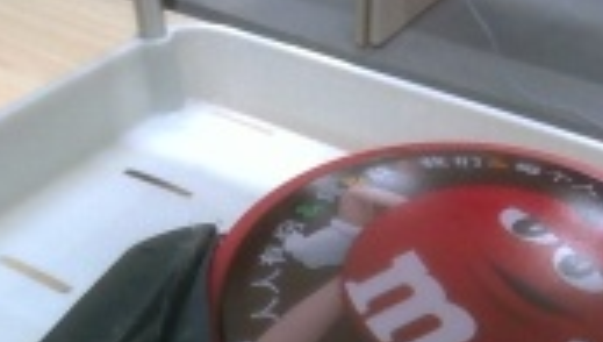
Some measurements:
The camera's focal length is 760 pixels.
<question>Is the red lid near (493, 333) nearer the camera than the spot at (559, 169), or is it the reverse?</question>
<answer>The red lid near (493, 333).</answer>
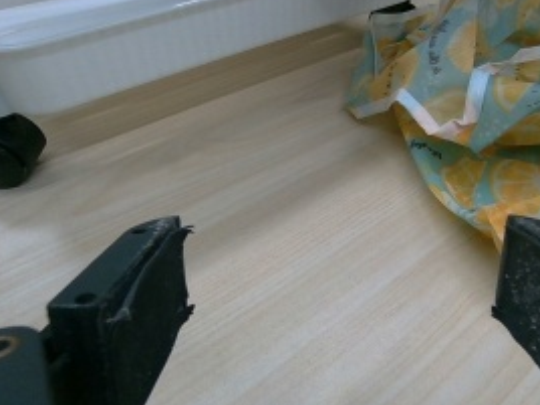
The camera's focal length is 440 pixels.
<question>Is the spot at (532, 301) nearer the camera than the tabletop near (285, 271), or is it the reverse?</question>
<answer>The spot at (532, 301).</answer>
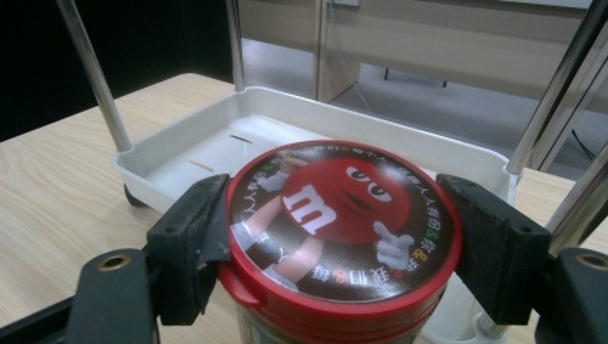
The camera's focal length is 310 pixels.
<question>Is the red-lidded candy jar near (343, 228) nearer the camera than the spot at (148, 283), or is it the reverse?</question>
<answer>The spot at (148, 283).</answer>
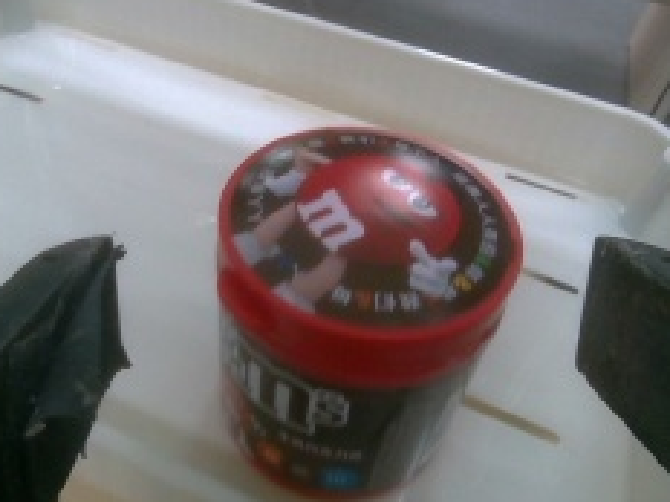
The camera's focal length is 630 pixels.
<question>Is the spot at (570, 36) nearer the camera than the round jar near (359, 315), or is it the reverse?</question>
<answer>The round jar near (359, 315).</answer>
